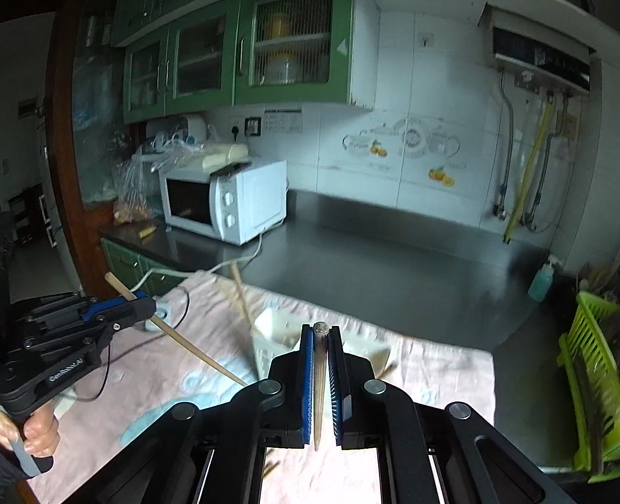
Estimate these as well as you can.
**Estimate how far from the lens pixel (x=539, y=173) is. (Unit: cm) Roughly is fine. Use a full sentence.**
From where the picture was taken, pixel (x=539, y=173) is about 69 cm away.

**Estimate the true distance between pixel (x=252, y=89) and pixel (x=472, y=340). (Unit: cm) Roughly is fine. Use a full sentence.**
Pixel (x=252, y=89) and pixel (x=472, y=340) sit about 92 cm from each other.

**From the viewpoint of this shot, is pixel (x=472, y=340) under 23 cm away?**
nope

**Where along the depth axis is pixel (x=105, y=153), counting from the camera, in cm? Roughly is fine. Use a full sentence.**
Measured from the camera, pixel (x=105, y=153) is 108 cm away.

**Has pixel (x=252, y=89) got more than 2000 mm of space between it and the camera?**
nope

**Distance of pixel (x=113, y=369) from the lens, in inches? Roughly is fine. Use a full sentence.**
The camera sees pixel (x=113, y=369) at a depth of 16 in.

